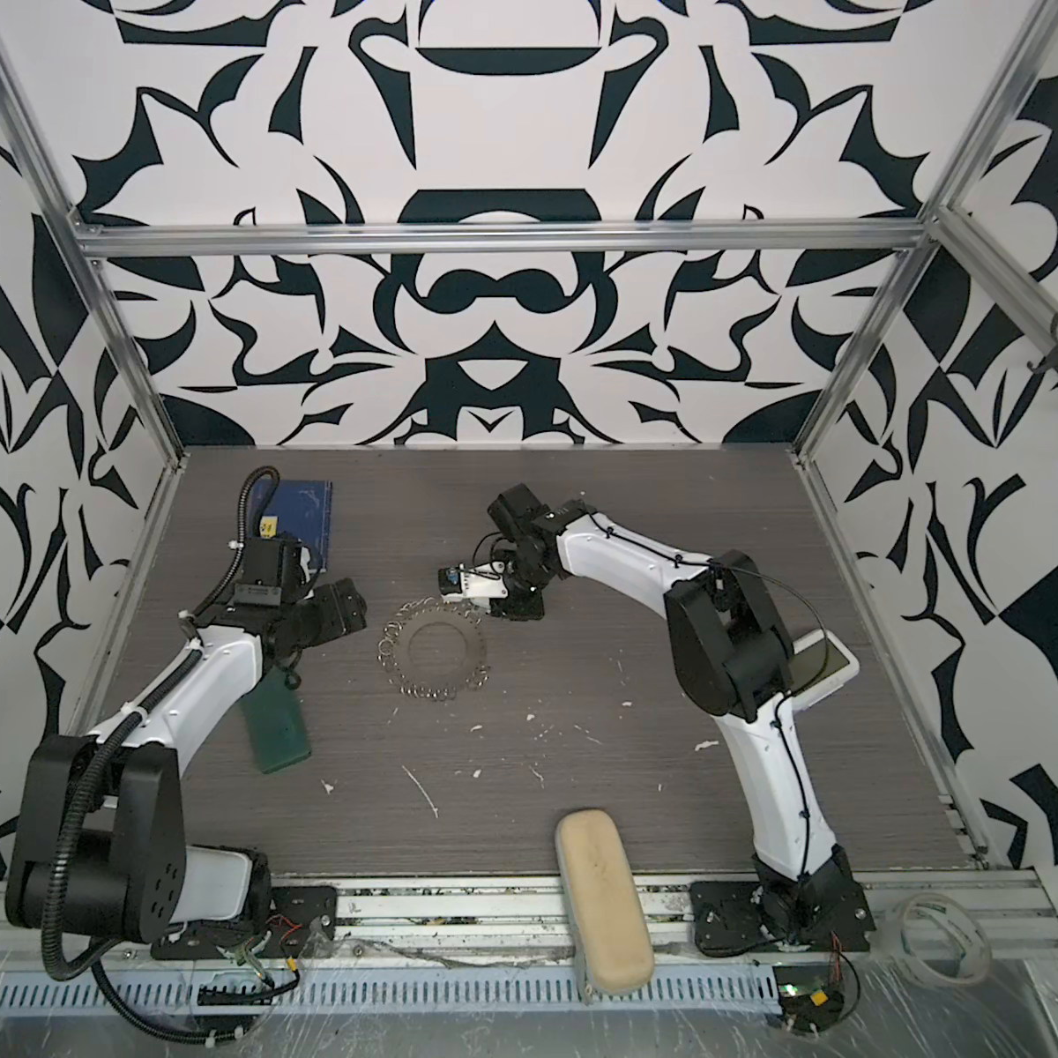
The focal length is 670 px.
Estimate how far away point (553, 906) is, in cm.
77.6
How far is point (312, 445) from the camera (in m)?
1.242
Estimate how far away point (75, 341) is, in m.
0.972
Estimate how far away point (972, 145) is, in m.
0.844
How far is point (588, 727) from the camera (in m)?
0.904
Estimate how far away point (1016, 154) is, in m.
0.815
